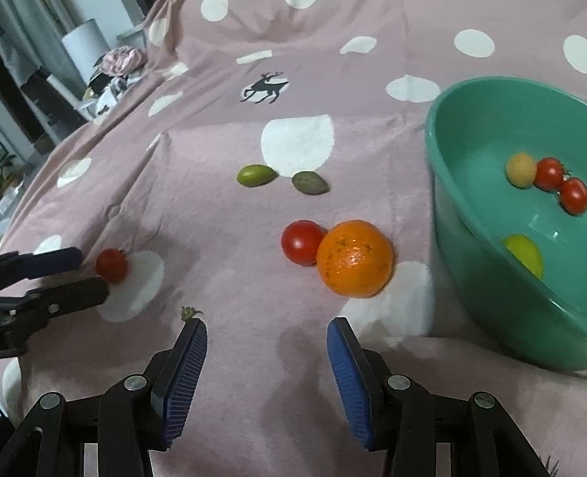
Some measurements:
Pixel (424, 410) appears at a camera distance of 2.5 in.
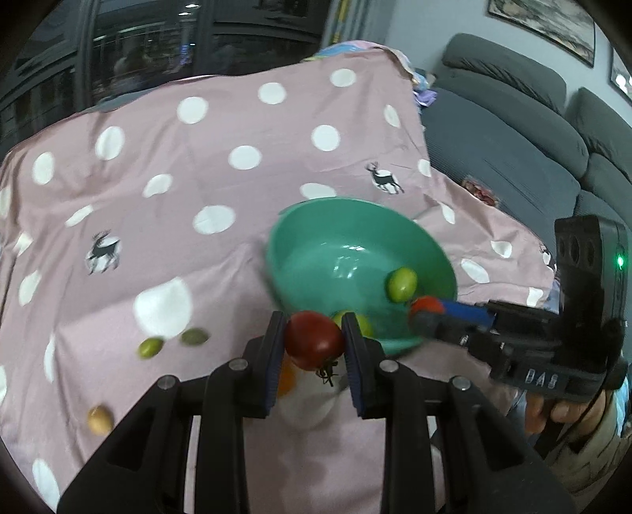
Pixel (113, 229) appears at a camera distance of 12.1 in.
